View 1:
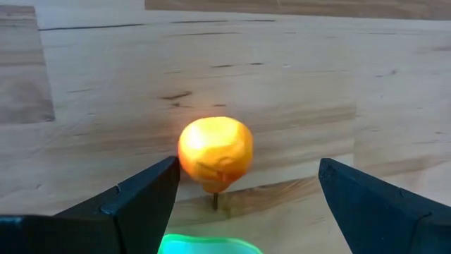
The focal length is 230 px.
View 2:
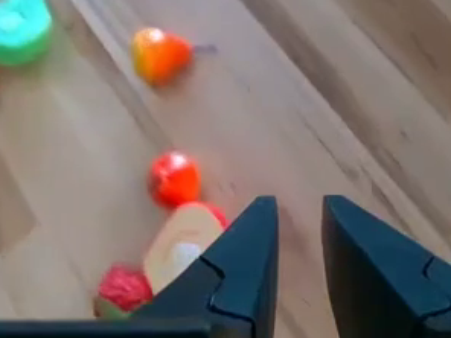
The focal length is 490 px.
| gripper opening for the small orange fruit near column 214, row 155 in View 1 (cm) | 3.0 |
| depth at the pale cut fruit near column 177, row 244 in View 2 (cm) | 25.1 |
